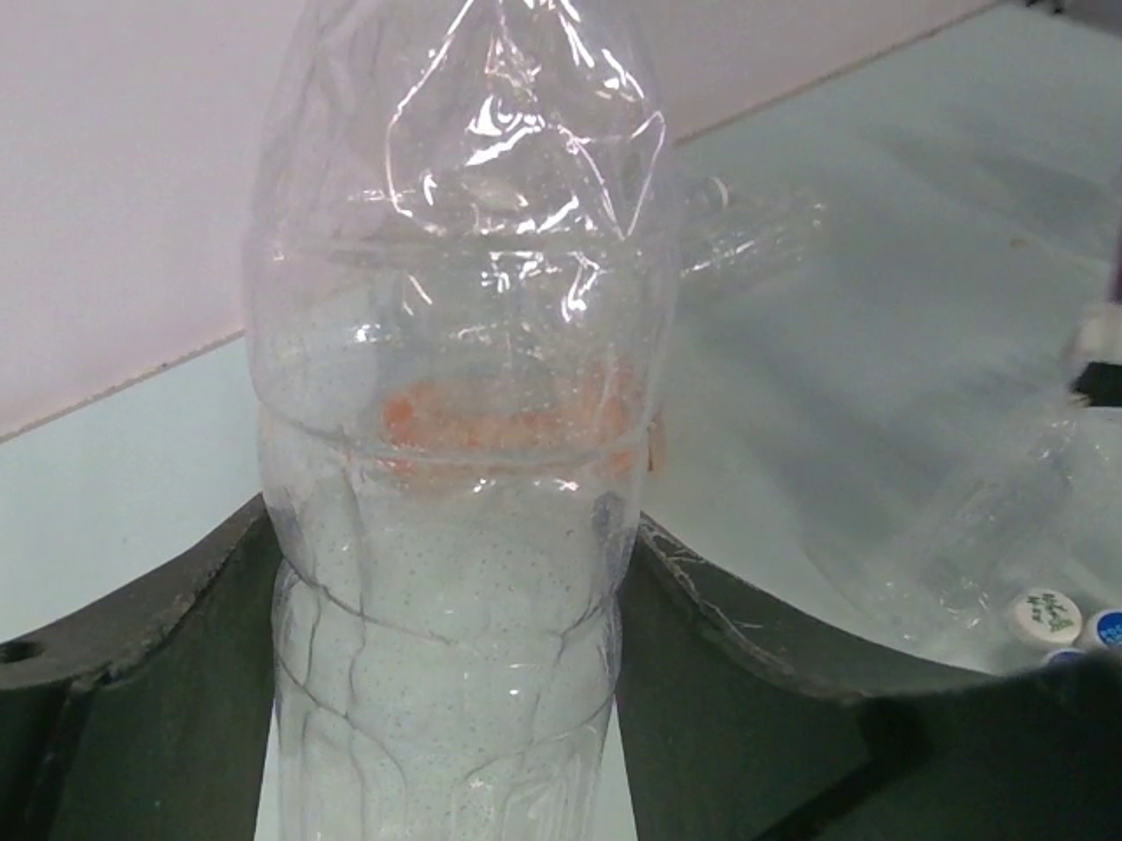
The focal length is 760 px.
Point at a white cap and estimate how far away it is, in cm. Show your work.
Pixel: (1043, 614)
Edges: (1043, 589), (1043, 645)
Span in the image = 645 - 589 = 56 px
True span ≈ 2.8 cm
Distance from the camera = focal length * true span / span in the image = 760 * 2.8 / 56 = 38.0 cm
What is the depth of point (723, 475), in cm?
47.4
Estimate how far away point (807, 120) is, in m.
0.69
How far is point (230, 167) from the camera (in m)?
0.60
